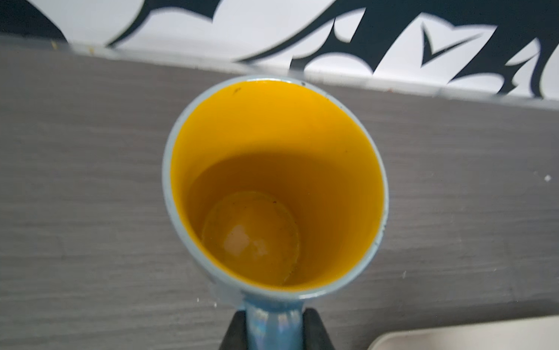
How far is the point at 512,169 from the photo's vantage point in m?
0.337

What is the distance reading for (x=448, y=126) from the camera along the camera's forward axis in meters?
0.339

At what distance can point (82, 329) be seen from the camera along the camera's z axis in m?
0.185

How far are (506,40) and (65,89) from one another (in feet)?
1.682

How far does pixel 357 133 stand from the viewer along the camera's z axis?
0.109 metres

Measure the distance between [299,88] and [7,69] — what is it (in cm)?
30.8

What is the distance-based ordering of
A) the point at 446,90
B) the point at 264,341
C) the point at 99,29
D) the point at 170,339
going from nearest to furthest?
the point at 264,341, the point at 170,339, the point at 99,29, the point at 446,90

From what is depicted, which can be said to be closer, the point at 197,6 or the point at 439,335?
the point at 439,335

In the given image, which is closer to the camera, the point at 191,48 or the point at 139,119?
the point at 139,119

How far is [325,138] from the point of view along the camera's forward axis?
0.396 feet

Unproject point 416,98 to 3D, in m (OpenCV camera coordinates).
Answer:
(0.184, -0.096, 0.345)

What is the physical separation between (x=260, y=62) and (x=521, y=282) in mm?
387

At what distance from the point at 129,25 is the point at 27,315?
270 millimetres

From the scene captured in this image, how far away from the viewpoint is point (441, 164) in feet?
1.031

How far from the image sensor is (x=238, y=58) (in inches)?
12.62

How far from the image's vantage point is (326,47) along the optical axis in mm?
318

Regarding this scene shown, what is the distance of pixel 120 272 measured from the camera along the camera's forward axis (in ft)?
0.665

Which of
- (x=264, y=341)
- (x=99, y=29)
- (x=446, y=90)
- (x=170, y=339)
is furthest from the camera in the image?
(x=446, y=90)

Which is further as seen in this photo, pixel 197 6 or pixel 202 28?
pixel 202 28

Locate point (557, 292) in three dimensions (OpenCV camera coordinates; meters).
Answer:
(0.313, 0.125, 0.286)

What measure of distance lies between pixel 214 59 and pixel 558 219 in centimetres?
47.4

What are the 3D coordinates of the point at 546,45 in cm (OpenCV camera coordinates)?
(34.6, -15.7, 33.7)

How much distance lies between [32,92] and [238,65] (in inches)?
8.25
